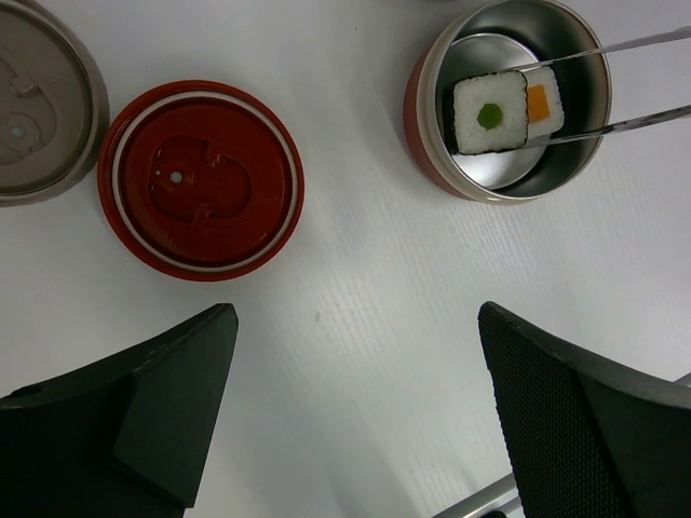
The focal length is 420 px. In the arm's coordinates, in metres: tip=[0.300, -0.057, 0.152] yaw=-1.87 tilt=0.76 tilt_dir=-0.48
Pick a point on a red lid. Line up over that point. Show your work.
Red lid: at (202, 180)
Going straight down, the gripper lands at: (322, 262)
Offset right in the picture ≈ -0.074 m
Offset up in the picture ≈ 0.054 m
Picture right, in the arm's axes = (cos(yaw), sin(yaw)) = (cos(-1.87), sin(-1.87)) = (-0.295, -0.956)
Picture up, in the arm's axes = (-sin(yaw), cos(yaw)) = (0.956, -0.295)
Move = offset right × picture right + offset up × picture up = -0.074 × (-0.295, -0.956) + 0.054 × (0.956, -0.295) = (0.073, 0.055) m
Goal = tip + move = (0.300, -0.057) + (0.073, 0.055) = (0.373, -0.002) m
Length of the move = √(0.073² + 0.055²) = 0.091 m
Lined up already (within 0.02 m)? 0.091 ≥ 0.02, so no
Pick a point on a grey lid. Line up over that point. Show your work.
Grey lid: at (54, 97)
Going straight down, the gripper lands at: (322, 262)
Offset right in the picture ≈ -0.152 m
Offset up in the picture ≈ 0.100 m
Picture right, in the arm's axes = (cos(yaw), sin(yaw)) = (cos(-1.87), sin(-1.87)) = (-0.295, -0.956)
Picture up, in the arm's axes = (-sin(yaw), cos(yaw)) = (0.956, -0.295)
Move = offset right × picture right + offset up × picture up = -0.152 × (-0.295, -0.956) + 0.100 × (0.956, -0.295) = (0.140, 0.116) m
Goal = tip + move = (0.300, -0.057) + (0.140, 0.116) = (0.440, 0.059) m
Length of the move = √(0.140² + 0.116²) = 0.182 m
Lined up already (within 0.02 m)? 0.182 ≥ 0.02, so no
